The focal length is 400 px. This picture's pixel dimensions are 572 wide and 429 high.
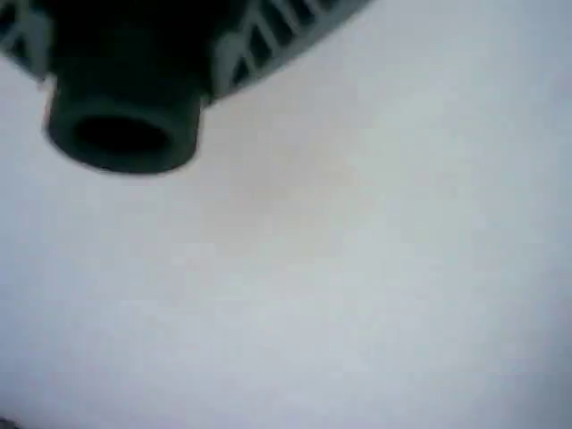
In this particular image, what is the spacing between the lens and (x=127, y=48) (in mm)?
76

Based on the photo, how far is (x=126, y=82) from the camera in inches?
2.95

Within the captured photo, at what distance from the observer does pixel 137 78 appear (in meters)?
0.075

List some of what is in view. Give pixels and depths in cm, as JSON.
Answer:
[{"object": "black sleeve", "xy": [121, 134], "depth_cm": 9.1}]

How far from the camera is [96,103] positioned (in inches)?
2.99
